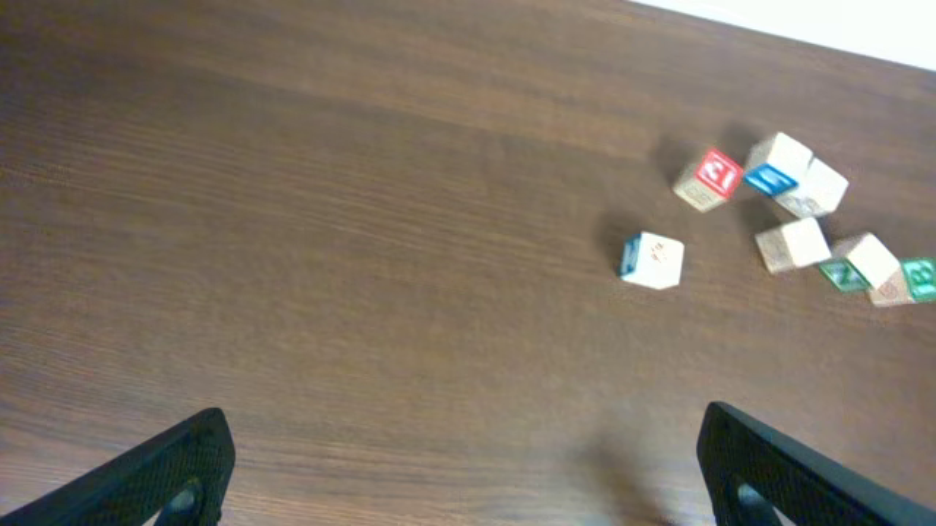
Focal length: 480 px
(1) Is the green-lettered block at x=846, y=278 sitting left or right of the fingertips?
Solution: right
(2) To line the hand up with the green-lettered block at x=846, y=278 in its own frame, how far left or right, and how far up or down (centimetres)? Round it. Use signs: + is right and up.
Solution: [29, -10]
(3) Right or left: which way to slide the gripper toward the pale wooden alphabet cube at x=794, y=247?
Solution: right
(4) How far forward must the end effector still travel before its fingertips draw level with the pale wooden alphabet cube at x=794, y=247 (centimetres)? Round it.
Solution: 25
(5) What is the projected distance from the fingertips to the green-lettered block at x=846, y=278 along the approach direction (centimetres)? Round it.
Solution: 25
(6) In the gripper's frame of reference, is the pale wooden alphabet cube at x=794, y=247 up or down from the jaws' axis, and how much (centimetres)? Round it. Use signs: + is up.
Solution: -7
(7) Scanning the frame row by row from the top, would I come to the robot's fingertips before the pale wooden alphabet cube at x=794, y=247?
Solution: no
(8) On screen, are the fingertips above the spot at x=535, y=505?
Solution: yes
